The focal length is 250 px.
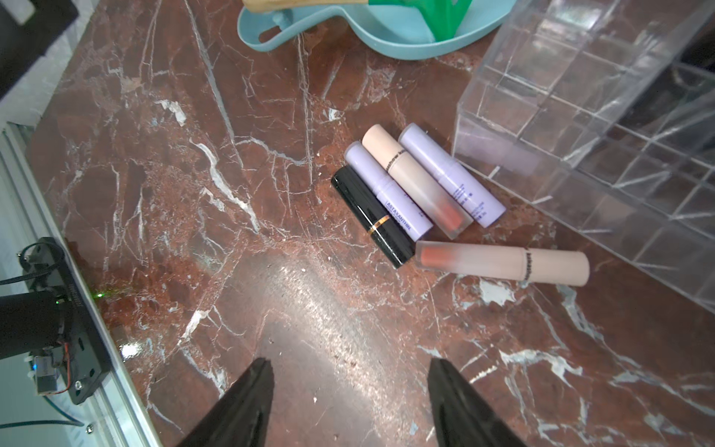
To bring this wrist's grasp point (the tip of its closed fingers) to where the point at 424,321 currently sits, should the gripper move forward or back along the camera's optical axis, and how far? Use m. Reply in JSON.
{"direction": "forward", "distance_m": 0.085}

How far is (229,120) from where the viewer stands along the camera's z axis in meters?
0.25

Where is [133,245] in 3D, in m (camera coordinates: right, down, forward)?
(-0.246, 0.022, 0.288)

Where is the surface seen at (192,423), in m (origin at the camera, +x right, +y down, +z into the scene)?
(-0.154, 0.182, 0.248)

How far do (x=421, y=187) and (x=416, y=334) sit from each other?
0.320 feet

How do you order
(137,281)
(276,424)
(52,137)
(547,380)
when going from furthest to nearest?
(52,137)
(137,281)
(276,424)
(547,380)

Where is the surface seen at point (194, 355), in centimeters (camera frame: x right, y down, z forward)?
(-15.4, 12.2, 25.1)

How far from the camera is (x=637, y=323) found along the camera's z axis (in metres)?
0.14

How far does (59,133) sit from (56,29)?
1.135 ft

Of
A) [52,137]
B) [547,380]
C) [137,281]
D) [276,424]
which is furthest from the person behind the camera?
[52,137]

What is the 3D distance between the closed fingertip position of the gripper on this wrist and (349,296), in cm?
10.4

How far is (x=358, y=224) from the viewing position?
200 millimetres

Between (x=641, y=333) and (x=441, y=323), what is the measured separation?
0.350 ft

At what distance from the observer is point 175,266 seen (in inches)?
10.41

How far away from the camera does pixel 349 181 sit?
18.5cm

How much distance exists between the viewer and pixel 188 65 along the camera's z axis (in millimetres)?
270

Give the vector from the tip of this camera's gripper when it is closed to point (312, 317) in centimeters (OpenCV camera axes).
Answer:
(-3.0, 2.1, 11.4)

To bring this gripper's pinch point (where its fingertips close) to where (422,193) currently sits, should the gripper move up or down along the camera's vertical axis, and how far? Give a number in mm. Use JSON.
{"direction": "up", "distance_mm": 70}

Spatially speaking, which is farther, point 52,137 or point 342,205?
point 52,137

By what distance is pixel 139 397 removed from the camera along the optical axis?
27.5 cm

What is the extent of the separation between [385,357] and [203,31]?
34.3 cm

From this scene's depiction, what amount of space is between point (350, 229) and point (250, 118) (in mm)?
141

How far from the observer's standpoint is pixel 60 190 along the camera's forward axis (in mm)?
345

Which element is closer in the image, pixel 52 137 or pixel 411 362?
pixel 411 362

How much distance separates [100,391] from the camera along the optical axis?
29.7cm

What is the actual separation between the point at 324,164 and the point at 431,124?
0.09 meters

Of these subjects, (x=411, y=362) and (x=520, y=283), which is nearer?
(x=520, y=283)
